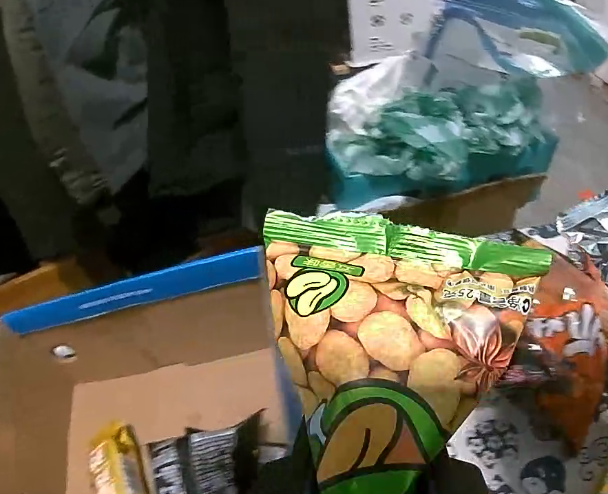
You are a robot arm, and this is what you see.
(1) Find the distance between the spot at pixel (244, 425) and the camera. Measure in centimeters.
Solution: 23.6
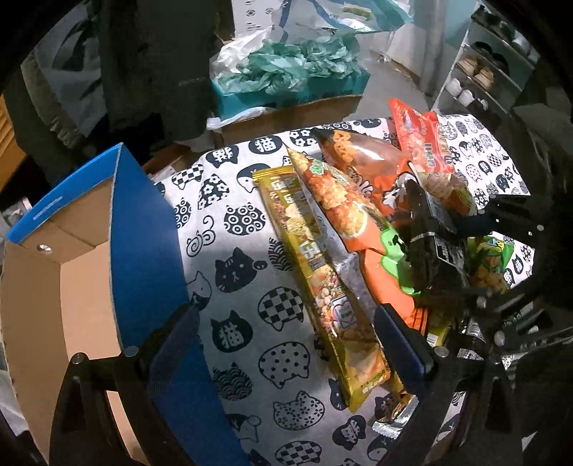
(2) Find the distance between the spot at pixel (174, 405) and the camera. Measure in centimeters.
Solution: 8.5
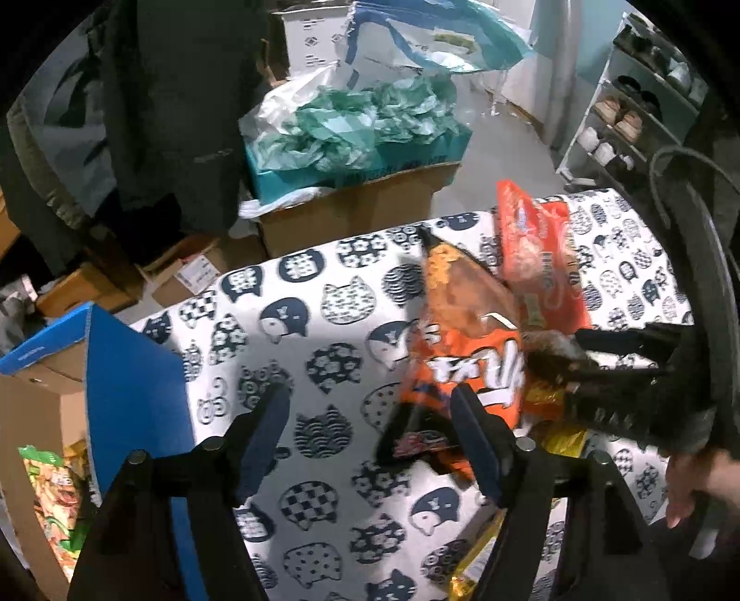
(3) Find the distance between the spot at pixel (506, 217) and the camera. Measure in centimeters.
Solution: 23.0
